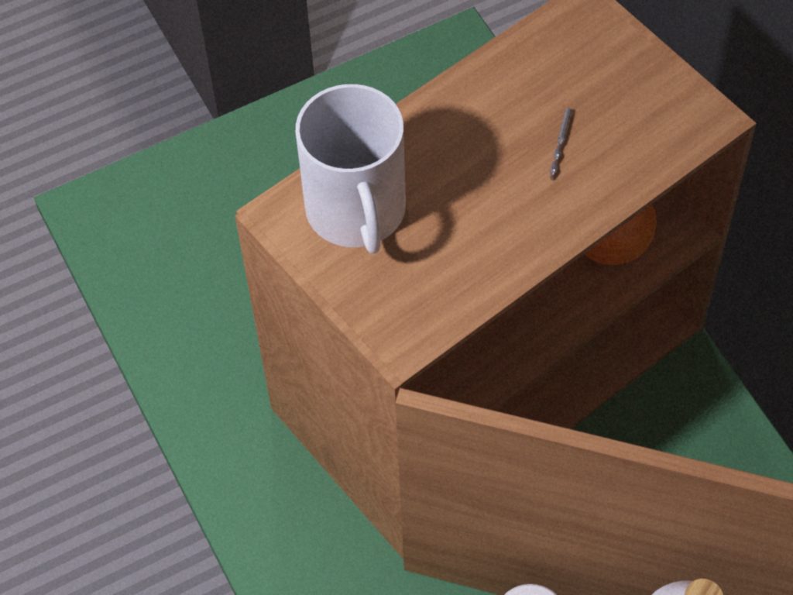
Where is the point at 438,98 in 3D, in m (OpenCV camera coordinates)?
(0.037, -0.176, 1.557)

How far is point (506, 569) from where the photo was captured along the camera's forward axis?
1.641 meters

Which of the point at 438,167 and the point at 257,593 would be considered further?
the point at 257,593

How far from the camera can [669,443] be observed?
178.3 cm

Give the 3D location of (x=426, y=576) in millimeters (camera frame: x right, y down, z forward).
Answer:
(29, 271, 1717)

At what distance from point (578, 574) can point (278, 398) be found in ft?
1.174

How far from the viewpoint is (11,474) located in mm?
2599

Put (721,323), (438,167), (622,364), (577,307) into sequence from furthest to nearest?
(721,323)
(622,364)
(577,307)
(438,167)

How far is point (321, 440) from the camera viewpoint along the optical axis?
5.624ft

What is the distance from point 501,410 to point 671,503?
0.395 m

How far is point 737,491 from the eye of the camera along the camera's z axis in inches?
53.98

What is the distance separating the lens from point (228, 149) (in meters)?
1.978

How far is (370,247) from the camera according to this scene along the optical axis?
1.419 m

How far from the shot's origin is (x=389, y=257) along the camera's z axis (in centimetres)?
147.5

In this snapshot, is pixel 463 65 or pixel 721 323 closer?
pixel 463 65

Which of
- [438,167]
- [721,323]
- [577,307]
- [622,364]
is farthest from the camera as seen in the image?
[721,323]

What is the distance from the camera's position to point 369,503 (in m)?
1.708

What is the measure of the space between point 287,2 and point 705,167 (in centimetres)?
122.3

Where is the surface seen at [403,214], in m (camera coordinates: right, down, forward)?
(0.006, -0.070, 1.493)

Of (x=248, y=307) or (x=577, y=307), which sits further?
(x=248, y=307)

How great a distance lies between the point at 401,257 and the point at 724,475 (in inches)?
12.65

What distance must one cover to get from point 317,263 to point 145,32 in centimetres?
163.6

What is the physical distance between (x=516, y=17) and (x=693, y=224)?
1.379 meters
